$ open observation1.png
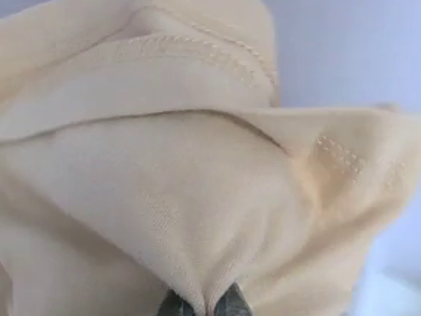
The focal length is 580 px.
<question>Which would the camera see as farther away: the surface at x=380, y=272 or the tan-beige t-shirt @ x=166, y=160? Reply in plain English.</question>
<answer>Out of the surface at x=380, y=272 and the tan-beige t-shirt @ x=166, y=160, the one further from the camera is the surface at x=380, y=272.</answer>
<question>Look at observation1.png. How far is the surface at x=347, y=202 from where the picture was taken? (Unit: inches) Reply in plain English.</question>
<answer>Measured from the camera, the surface at x=347, y=202 is 6 inches away.</answer>
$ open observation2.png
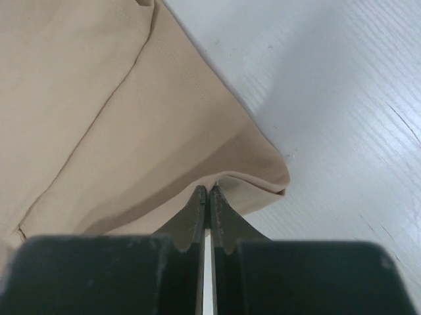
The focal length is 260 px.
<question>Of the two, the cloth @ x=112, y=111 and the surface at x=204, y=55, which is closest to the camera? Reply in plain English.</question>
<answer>From the camera's viewpoint, the closer of the cloth @ x=112, y=111 and the surface at x=204, y=55 is the surface at x=204, y=55.</answer>
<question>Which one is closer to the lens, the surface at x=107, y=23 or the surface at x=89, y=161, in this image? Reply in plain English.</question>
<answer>The nearer to the camera, of the surface at x=107, y=23 and the surface at x=89, y=161, is the surface at x=107, y=23.</answer>
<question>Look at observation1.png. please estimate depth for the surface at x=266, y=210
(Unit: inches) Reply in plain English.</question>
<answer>The estimated depth of the surface at x=266, y=210 from the camera is 5 inches.</answer>
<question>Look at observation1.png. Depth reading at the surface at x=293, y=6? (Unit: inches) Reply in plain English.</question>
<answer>The camera sees the surface at x=293, y=6 at a depth of 12 inches.</answer>
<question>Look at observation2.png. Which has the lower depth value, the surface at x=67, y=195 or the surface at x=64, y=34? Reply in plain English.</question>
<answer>Of the surface at x=64, y=34 and the surface at x=67, y=195, the one nearer the lens is the surface at x=64, y=34.</answer>
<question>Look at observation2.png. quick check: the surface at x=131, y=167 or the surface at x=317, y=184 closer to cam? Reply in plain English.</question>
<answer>Comparing how far the surface at x=131, y=167 and the surface at x=317, y=184 are from the camera, the nearer is the surface at x=317, y=184.</answer>
